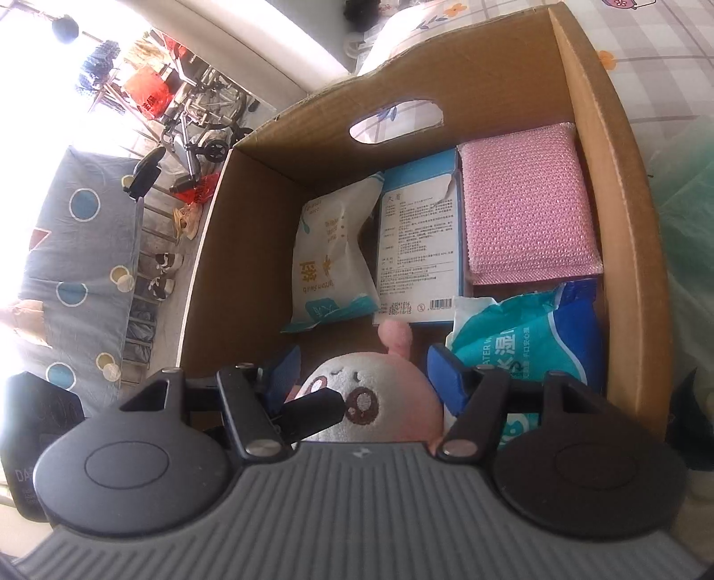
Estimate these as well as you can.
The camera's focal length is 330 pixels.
Query: quick q: the surface at (x=199, y=301) farther from cam than the surface at (x=139, y=278)?
Result: No
Query: distance camera the surface at (x=100, y=149)
Report lengths in m. Tell me briefly.
Result: Around 1.68 metres.
Query: Let me know the depth of the surface at (x=361, y=13). Report lengths in m. Answer in a sentence.
Result: It's roughly 1.25 metres from the lens.
Query: What depth would a depth sensor at the camera report for the surface at (x=230, y=419), in m? Answer in a sentence.
Result: Its depth is about 0.07 metres.
